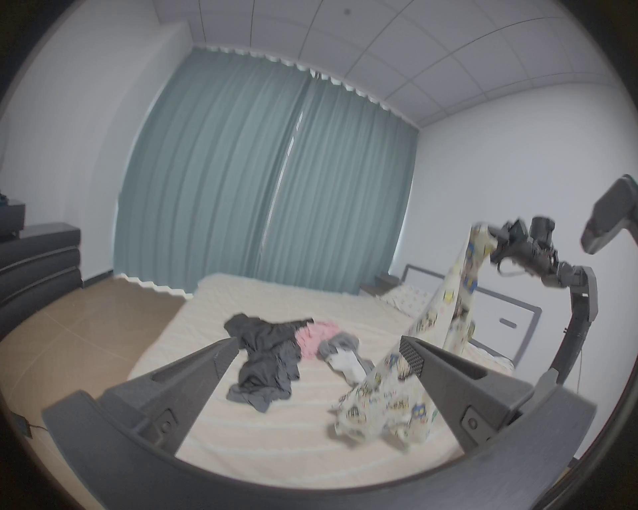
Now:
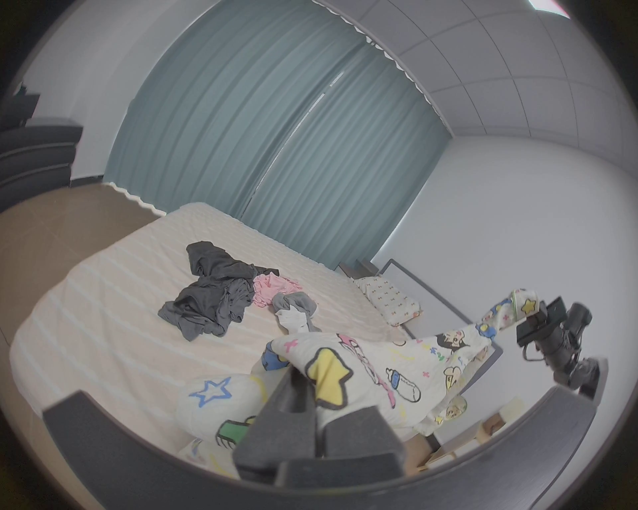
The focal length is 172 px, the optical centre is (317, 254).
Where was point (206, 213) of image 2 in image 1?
[225, 283]
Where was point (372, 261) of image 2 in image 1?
[390, 272]
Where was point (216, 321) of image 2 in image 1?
[279, 387]
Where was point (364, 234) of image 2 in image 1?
[374, 250]
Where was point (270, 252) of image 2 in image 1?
[296, 301]
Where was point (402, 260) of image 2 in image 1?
[417, 261]
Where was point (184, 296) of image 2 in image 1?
[246, 376]
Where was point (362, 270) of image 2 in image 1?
[384, 284]
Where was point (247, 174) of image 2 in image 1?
[250, 234]
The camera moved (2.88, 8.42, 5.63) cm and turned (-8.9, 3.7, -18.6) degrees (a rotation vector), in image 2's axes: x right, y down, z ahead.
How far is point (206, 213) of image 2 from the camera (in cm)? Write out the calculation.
In image 1: (225, 283)
Lens distortion: too large to triangulate
Estimated depth: about 103.6 cm
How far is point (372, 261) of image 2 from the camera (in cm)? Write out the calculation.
In image 1: (390, 272)
Lens distortion: small
With the camera's turn undone = (390, 272) rotated by (8.9, -3.7, 18.6) degrees = (372, 265)
Shift in y = 265 - 261 = 4 px, too small to triangulate
Estimated depth: about 220.9 cm
